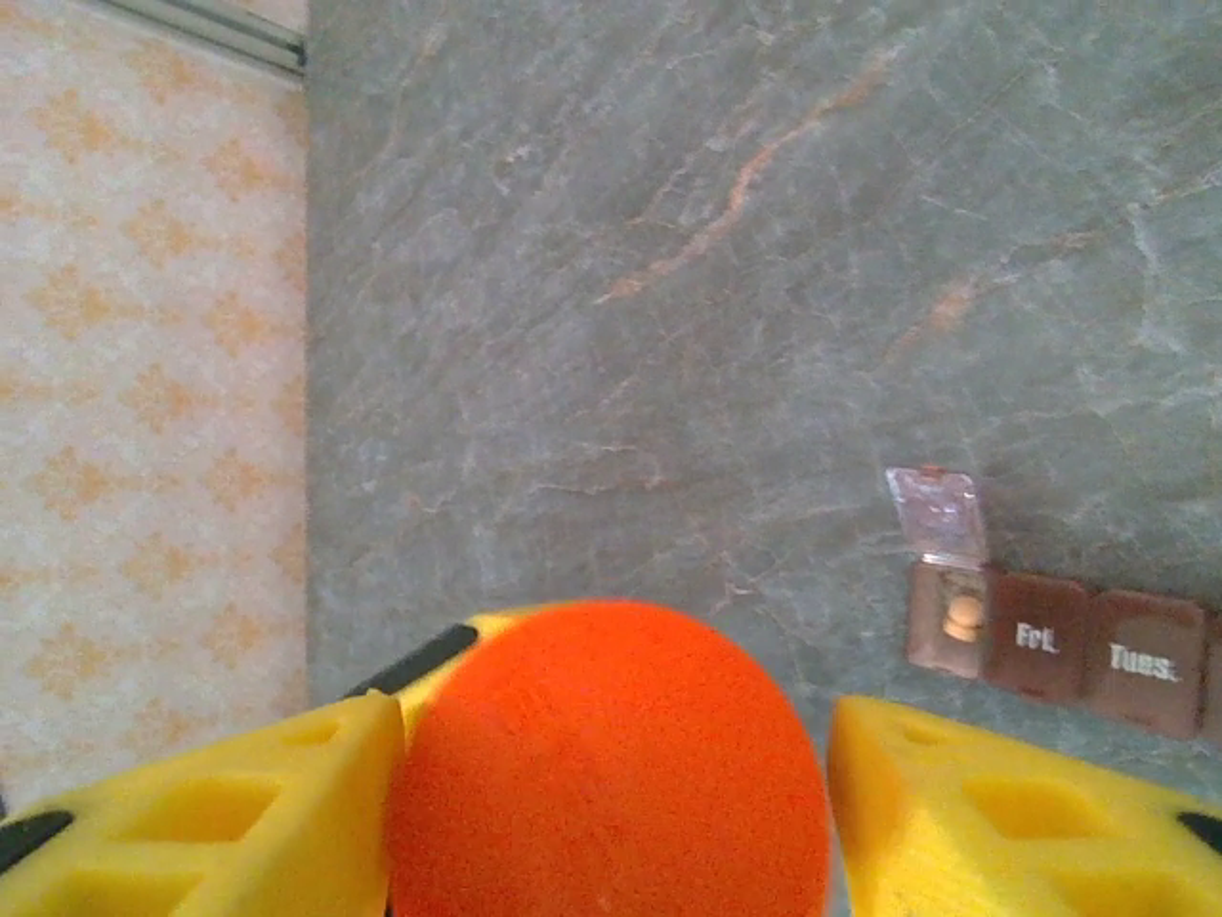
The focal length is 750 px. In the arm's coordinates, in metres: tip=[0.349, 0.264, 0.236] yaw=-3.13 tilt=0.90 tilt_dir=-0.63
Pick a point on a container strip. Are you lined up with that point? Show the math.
Container strip: at (1098, 660)
Going straight down, the gripper lands at: (621, 733)
Offset right in the picture ≈ 0.009 m
Offset up in the picture ≈ -0.022 m, after correcting for the viewing angle (in raw pixels, the point is above the landing spot)
Picture right, in the arm's axes = (cos(yaw), sin(yaw)) = (cos(-3.13), sin(-3.13)) = (-1.000, -0.012)
Picture up, in the arm's axes = (-sin(yaw), cos(yaw)) = (0.012, -1.000)
Move = offset right * picture right + offset up * picture up = 0.009 * (-1.000, -0.012) + (-0.022) * (0.012, -1.000) = (-0.009, 0.022) m
New position = tip + move = (0.349, 0.264) + (-0.009, 0.022) = (0.340, 0.286) m
Length of the move = sqrt((-0.009)^2 + 0.022^2) = 0.024 m
Lined up (within 0.02 m)? 0.024 >= 0.02, so no
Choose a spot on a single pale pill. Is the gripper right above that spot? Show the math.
Single pale pill: at (965, 614)
Going straight down, the gripper lands at: (621, 733)
Offset right in the picture ≈ -0.031 m, after correcting for the viewing angle (in raw pixels, the point is right of the landing spot)
Offset up in the picture ≈ -0.014 m, after correcting for the viewing angle (in raw pixels, the point is above the landing spot)
Picture right, in the arm's axes = (cos(yaw), sin(yaw)) = (cos(-3.13), sin(-3.13)) = (-1.000, -0.012)
Picture up, in the arm's axes = (-sin(yaw), cos(yaw)) = (0.012, -1.000)
Move = offset right * picture right + offset up * picture up = -0.031 * (-1.000, -0.012) + (-0.014) * (0.012, -1.000) = (0.031, 0.014) m
New position = tip + move = (0.349, 0.264) + (0.031, 0.014) = (0.380, 0.278) m
Length of the move = sqrt(0.031^2 + 0.014^2) = 0.034 m
Lined up (within 0.02 m)? 0.034 >= 0.02, so no
